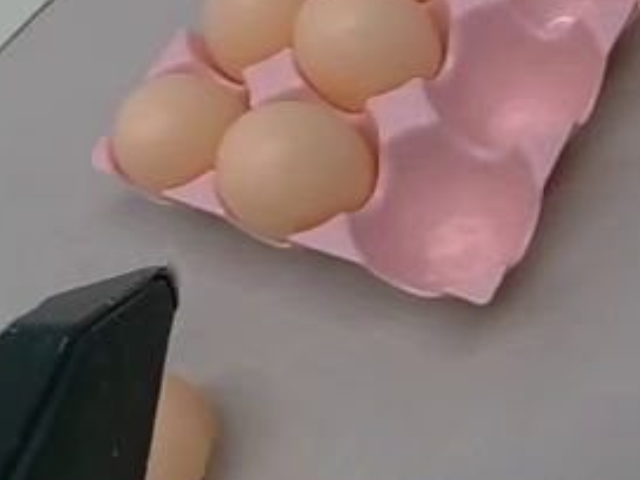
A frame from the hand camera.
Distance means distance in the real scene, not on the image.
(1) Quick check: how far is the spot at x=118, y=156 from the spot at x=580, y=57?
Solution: It comes to 13.2 cm.
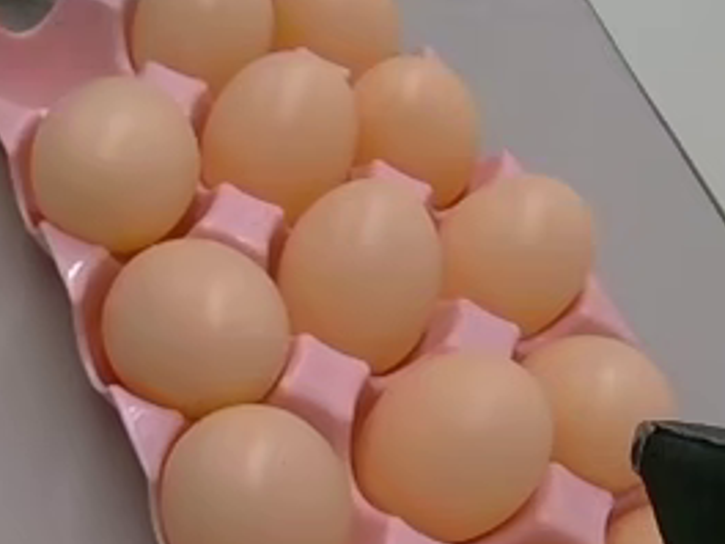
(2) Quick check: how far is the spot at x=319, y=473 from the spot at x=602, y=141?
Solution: It comes to 22.5 cm.
